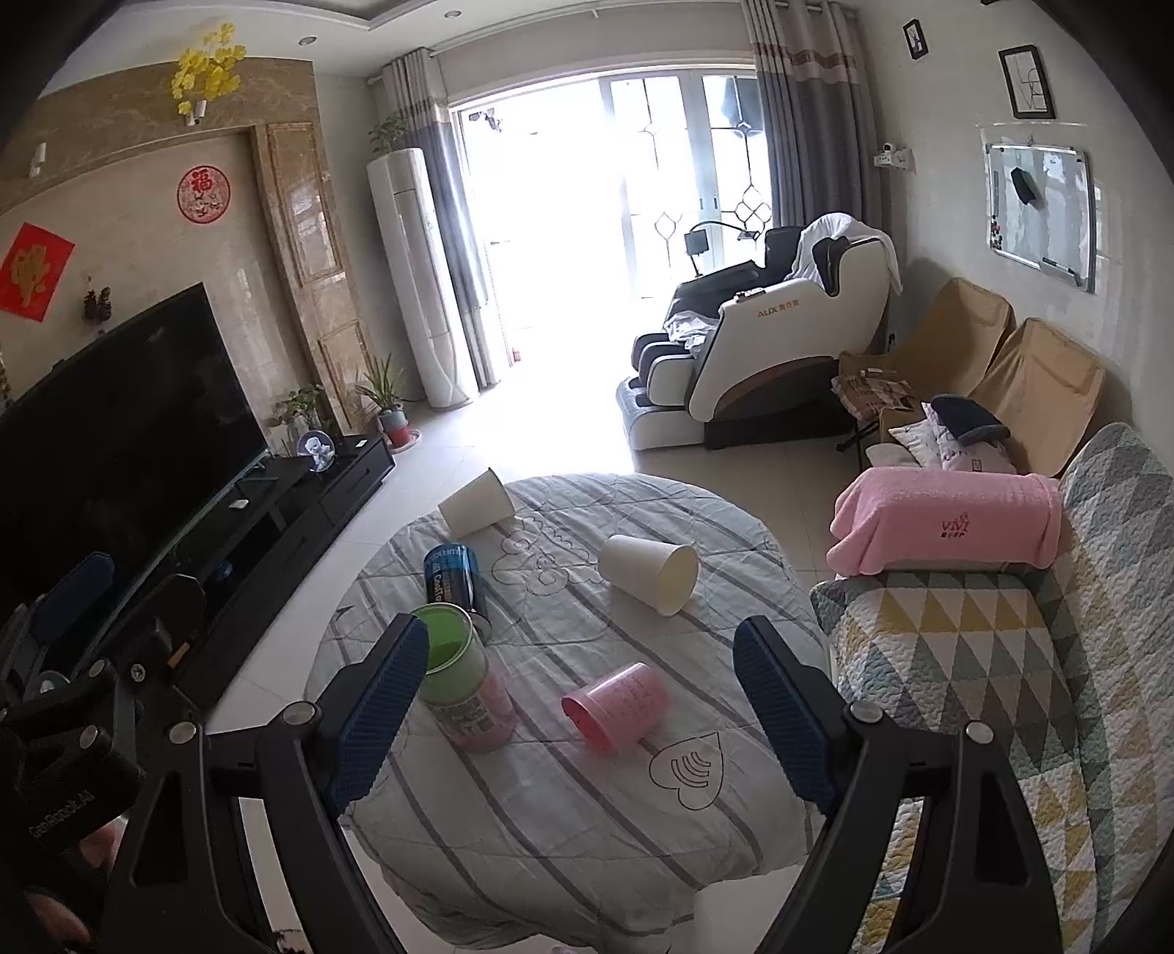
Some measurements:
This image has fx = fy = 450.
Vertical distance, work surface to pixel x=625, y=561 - 48 mm.
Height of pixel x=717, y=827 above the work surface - 0 mm.
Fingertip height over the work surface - 266 mm.
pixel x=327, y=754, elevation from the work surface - 304 mm.
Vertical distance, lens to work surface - 372 mm.
